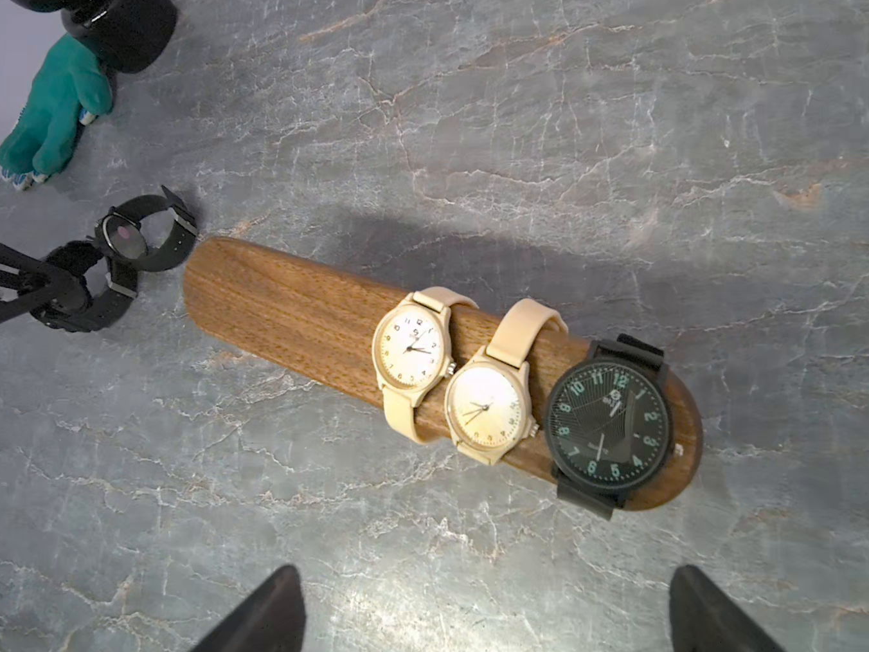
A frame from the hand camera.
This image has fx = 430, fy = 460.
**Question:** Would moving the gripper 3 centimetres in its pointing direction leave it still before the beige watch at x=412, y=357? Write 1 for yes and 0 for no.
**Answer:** 1

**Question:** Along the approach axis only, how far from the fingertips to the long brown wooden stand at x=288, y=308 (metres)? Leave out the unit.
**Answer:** 0.122

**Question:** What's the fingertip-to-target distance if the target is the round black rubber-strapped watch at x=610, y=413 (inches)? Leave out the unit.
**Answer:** 2.6

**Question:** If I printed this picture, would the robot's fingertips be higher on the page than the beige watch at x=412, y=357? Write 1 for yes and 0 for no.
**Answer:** 0

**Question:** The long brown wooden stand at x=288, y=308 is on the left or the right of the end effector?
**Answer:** left

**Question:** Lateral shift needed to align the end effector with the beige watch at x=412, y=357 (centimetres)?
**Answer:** left: 2.8

